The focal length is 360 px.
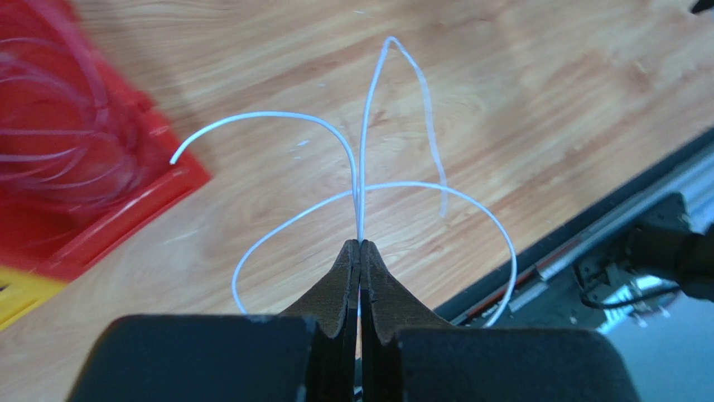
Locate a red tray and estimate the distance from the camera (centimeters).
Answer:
(134, 205), 24.3 centimeters

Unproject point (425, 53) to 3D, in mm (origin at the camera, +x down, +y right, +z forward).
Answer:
(-146, 61, 350)

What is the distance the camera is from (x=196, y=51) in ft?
0.936

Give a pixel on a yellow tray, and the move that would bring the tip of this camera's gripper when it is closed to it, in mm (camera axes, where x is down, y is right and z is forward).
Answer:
(20, 293), offset (38, -216, 78)

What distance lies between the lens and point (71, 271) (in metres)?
0.240

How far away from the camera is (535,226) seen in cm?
41.7

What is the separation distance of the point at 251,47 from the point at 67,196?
0.180 meters

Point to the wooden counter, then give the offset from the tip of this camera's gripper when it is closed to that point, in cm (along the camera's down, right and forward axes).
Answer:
(519,92), offset (-14.0, 17.2, 24.2)

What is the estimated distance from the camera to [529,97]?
15.59 inches

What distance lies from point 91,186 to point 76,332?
4.51 inches

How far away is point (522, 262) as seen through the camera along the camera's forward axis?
416 mm

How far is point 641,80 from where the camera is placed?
0.451 m

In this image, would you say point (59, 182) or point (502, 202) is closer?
point (59, 182)

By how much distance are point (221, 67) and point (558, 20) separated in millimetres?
362

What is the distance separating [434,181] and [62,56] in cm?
31.9

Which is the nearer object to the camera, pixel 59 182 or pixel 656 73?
pixel 59 182

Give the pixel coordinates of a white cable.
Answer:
(276,114)

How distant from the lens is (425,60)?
35.1 centimetres

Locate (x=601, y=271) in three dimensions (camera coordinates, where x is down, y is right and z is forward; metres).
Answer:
(0.082, 0.292, 0.438)

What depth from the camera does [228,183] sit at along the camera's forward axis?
0.303 meters

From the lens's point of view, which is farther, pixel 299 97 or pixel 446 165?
pixel 446 165
